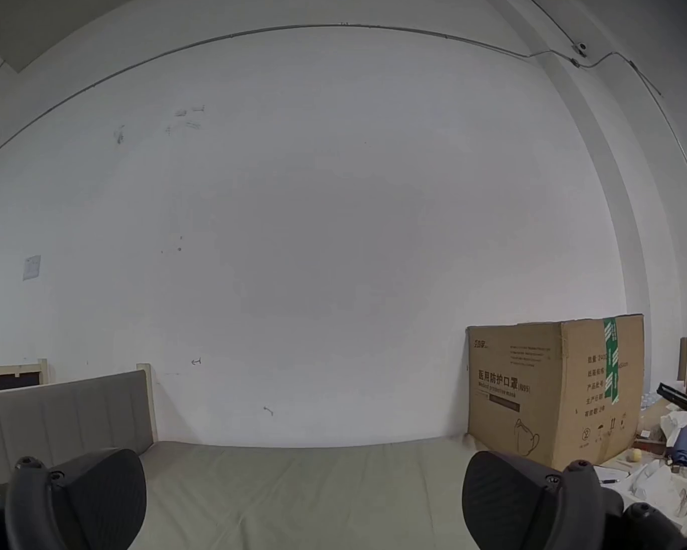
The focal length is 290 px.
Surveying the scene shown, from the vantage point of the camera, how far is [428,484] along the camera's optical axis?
70.4cm

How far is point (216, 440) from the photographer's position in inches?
41.80

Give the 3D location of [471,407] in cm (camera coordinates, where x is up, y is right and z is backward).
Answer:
(-58.3, 61.1, -114.7)

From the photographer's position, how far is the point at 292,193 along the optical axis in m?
1.33

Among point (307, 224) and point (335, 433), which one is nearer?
point (335, 433)

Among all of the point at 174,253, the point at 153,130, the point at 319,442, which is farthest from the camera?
the point at 153,130

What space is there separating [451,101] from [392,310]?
1.38m

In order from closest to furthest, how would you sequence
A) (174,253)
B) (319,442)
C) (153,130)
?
1. (319,442)
2. (174,253)
3. (153,130)

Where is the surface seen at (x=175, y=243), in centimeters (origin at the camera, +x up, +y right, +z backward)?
(17.7, -82.0, -124.2)

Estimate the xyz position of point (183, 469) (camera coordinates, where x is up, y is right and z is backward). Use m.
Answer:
(-0.697, -0.568, -0.747)

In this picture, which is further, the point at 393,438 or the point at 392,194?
the point at 392,194

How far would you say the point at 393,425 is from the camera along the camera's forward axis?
114.1 cm

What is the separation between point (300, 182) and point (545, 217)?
140.7 centimetres

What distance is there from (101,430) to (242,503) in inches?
23.59

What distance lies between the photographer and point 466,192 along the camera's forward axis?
4.609ft

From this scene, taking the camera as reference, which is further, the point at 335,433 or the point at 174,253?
the point at 174,253

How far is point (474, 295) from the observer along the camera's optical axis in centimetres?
129.2

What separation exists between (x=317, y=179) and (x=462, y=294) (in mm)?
884

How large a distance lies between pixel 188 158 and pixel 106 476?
166.8 centimetres

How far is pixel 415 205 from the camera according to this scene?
1.36 metres

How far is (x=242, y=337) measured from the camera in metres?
1.18

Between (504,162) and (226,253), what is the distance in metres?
1.63

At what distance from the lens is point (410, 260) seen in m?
1.30
